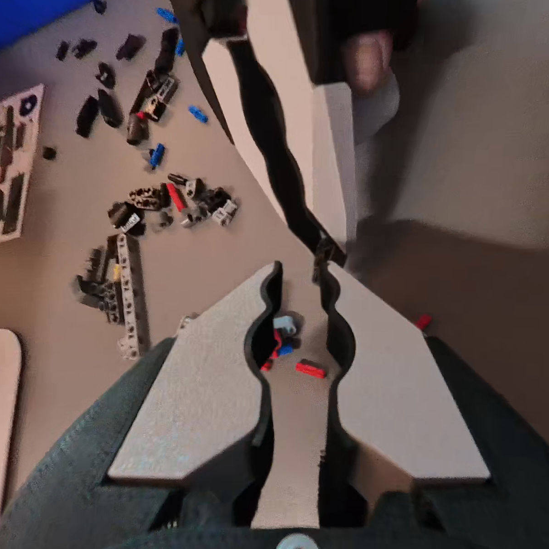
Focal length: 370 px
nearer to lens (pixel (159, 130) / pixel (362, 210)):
Pixel (362, 210)
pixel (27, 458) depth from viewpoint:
26.1 centimetres
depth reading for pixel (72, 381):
25.9 centimetres
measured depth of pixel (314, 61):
12.1 centimetres
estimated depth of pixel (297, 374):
18.3 centimetres
